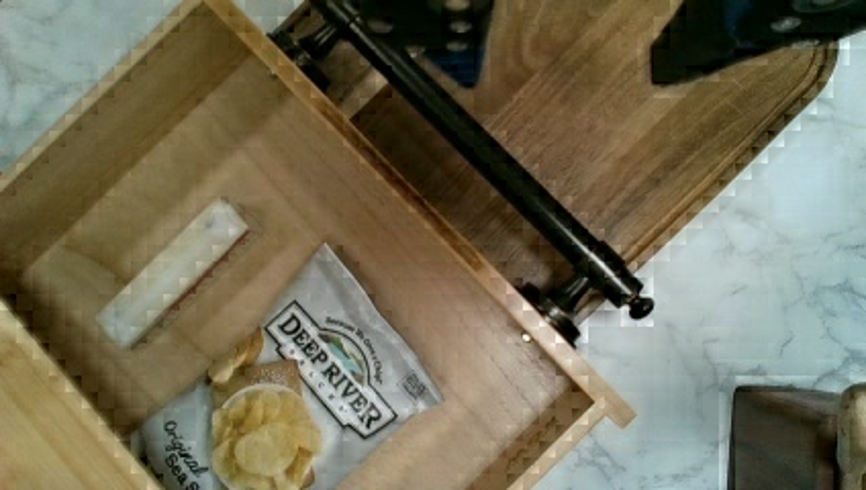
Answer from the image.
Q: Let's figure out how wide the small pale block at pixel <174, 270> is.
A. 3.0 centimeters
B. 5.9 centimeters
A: A
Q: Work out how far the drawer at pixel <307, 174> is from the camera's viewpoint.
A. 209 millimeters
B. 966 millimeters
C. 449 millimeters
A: C
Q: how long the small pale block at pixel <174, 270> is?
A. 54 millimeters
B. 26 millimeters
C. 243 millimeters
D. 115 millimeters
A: D
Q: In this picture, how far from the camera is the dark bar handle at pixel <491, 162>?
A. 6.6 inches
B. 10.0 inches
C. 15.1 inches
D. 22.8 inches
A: C
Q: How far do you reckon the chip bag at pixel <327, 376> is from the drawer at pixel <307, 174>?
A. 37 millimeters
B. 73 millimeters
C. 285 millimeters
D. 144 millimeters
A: D
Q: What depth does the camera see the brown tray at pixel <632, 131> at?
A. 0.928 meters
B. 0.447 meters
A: B
